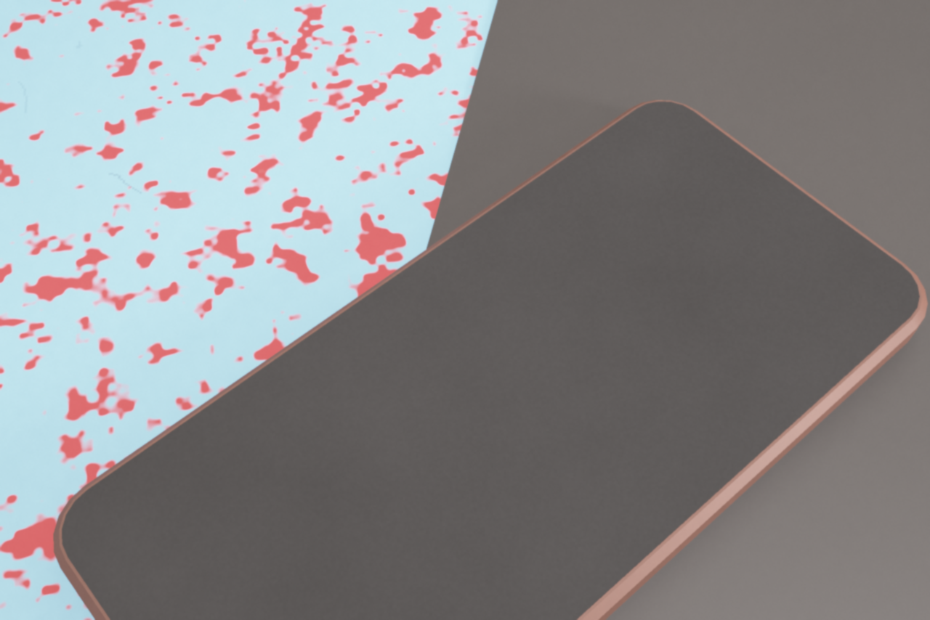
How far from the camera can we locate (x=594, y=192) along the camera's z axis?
21.7 centimetres

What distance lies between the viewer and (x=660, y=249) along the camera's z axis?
0.686 ft

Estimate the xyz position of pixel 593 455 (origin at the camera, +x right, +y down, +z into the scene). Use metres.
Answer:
(0.022, 0.025, 0.185)

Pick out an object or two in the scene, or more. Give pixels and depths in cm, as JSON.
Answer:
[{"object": "phone", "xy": [512, 403], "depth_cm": 19.1}]

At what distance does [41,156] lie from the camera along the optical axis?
0.776ft

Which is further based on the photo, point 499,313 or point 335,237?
point 335,237

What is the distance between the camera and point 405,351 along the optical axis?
0.197 m

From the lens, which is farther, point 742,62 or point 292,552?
point 742,62

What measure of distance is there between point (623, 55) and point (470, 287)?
0.081 metres

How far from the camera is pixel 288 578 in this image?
0.174m

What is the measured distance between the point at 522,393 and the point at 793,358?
50 millimetres

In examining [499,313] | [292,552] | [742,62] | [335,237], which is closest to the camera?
[292,552]

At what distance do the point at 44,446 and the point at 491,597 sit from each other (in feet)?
0.291

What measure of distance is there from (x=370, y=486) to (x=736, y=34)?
0.144m

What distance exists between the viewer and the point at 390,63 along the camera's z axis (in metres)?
0.251

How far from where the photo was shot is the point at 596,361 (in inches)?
7.69

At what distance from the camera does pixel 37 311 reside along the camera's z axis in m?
0.214

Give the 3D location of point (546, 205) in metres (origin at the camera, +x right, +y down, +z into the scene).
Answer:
(0.016, -0.021, 0.216)
